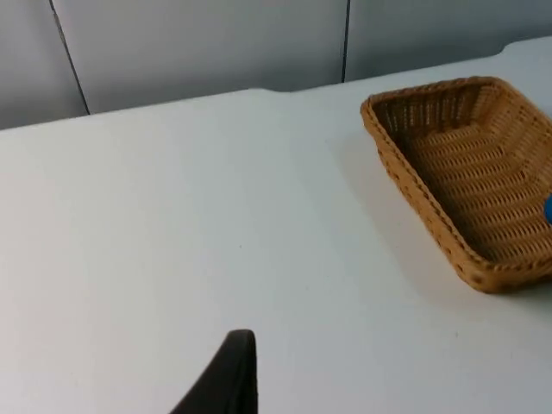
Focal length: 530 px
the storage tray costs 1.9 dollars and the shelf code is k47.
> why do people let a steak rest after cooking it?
resting helps the meat hold on to its juices when you cut it.
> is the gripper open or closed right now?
can't tell from this view
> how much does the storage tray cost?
the storage tray costs 1.9 dollars.
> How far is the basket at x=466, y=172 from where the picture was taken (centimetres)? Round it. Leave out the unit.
63
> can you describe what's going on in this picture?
a brown woven basket sits on a mostly bare white table, with a bit of something blue just showing at the right edge. there are grey panels behind the table, and a dark pointed part, likely the gripper, pokes in from the bottom.
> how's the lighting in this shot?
bright and fairly even
